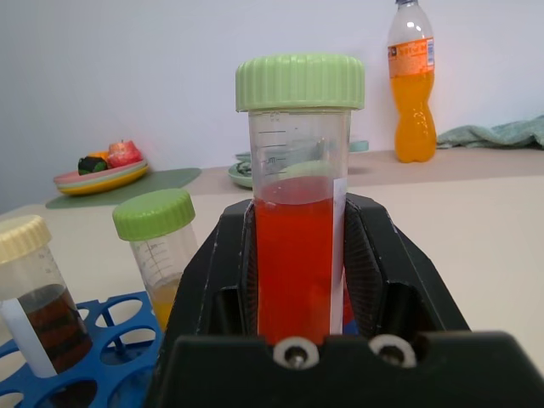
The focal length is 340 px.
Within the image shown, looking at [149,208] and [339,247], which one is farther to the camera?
[149,208]

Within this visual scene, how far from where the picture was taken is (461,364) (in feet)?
0.167

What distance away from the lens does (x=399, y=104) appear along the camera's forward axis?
1.655ft

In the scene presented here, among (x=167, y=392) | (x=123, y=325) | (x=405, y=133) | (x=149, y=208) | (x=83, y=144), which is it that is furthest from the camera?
(x=83, y=144)

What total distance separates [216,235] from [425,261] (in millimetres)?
46

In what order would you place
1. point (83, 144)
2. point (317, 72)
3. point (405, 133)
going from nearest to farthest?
point (317, 72), point (405, 133), point (83, 144)

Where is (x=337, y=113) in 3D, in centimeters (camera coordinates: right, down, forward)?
(1.6, -2.2, 8.2)

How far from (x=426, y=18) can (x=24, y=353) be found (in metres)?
0.558

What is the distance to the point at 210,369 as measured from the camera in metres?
0.054

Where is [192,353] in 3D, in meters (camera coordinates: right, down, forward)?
(-0.013, 0.025, 0.056)

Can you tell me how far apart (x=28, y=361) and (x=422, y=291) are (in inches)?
7.10

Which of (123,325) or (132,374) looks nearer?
(132,374)

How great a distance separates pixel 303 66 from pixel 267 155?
0.074 ft

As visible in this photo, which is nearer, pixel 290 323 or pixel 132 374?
pixel 290 323

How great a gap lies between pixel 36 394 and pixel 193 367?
14.5cm

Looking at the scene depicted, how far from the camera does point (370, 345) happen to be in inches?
2.19

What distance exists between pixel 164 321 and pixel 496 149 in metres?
0.539

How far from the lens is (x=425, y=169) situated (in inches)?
18.90

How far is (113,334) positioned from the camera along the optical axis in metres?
0.178

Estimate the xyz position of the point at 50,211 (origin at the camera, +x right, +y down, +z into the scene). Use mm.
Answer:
(-433, 17, 651)

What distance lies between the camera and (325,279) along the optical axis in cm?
9.3

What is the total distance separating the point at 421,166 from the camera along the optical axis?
49.6 centimetres

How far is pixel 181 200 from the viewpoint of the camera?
139 millimetres
